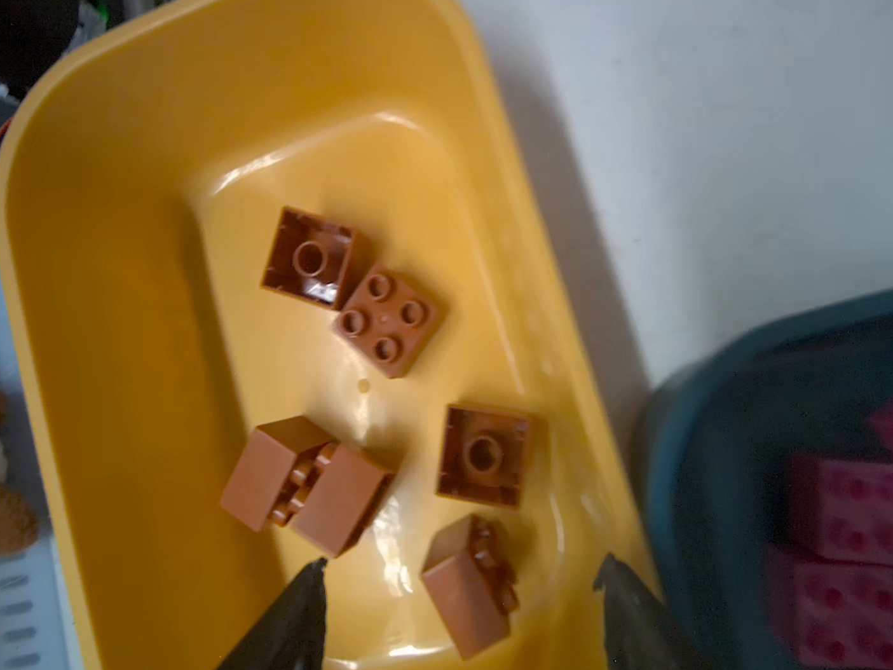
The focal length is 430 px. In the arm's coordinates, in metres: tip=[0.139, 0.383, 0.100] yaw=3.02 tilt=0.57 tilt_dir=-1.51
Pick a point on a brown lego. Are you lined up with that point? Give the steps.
Brown lego: pixel (470, 588)
Going straight down, the gripper lands at: (482, 499)
Offset right in the picture: about -0.004 m
Offset up in the picture: about -0.025 m
Picture right, in the arm's axes = (cos(yaw), sin(yaw)) = (cos(3.02), sin(3.02)) = (-0.993, 0.121)
Picture up, in the arm's axes = (-sin(yaw), cos(yaw)) = (-0.121, -0.993)
Move = offset right * picture right + offset up * picture up = -0.004 * (-0.993, 0.121) + (-0.025) * (-0.121, -0.993) = (0.007, 0.024) m
New position = tip + move = (0.139, 0.383) + (0.007, 0.024) = (0.146, 0.407) m
Length of the move = sqrt(0.007^2 + 0.024^2) = 0.025 m
Lined up (within 0.02 m)? 0.025 >= 0.02, so no
